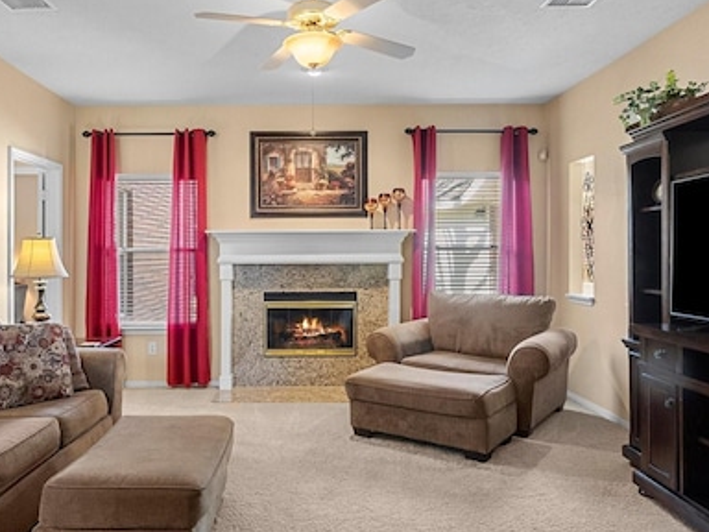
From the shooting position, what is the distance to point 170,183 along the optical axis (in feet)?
19.2

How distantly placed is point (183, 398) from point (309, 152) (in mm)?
2595

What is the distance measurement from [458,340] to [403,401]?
3.70 feet

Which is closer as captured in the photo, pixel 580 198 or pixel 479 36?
pixel 479 36

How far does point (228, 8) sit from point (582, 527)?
10.8ft

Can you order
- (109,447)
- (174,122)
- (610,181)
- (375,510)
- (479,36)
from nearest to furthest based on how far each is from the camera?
(109,447)
(375,510)
(479,36)
(610,181)
(174,122)

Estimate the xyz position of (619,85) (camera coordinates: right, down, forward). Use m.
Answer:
(1.95, -1.34, 4.69)

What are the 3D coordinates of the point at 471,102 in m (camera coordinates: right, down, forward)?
(1.11, -1.57, 5.95)

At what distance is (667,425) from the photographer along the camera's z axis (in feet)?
10.6

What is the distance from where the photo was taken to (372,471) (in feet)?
12.0

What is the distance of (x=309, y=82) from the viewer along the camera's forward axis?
16.7 ft

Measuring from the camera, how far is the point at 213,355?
5877mm

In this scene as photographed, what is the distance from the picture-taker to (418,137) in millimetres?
5907

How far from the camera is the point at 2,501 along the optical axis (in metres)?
2.40

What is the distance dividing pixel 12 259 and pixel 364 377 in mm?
2835

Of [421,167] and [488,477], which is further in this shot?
[421,167]

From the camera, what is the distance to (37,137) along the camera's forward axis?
4.93 meters

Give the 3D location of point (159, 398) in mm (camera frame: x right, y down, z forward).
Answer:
(-1757, 1184, 5343)

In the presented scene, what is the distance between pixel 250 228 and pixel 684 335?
154 inches

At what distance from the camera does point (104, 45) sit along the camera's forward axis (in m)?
4.02

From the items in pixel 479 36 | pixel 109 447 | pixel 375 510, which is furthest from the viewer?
pixel 479 36

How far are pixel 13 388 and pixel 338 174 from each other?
11.8 feet

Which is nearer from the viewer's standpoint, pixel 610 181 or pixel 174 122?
pixel 610 181
